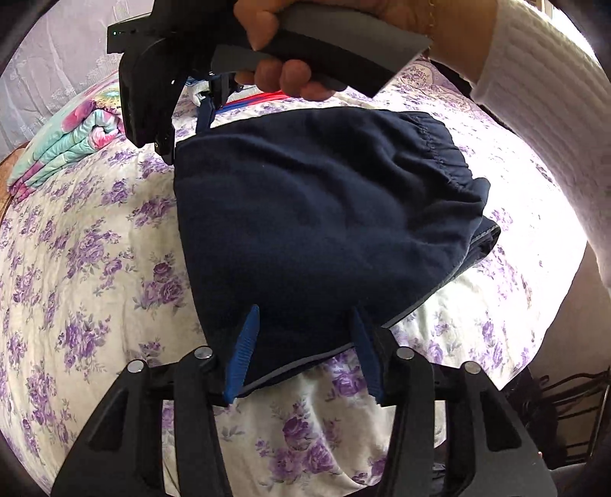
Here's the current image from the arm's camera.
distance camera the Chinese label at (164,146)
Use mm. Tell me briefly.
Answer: I don't see any Chinese label in this image.
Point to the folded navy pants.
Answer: (320,221)
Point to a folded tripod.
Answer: This image doesn't seem to have a folded tripod in it.
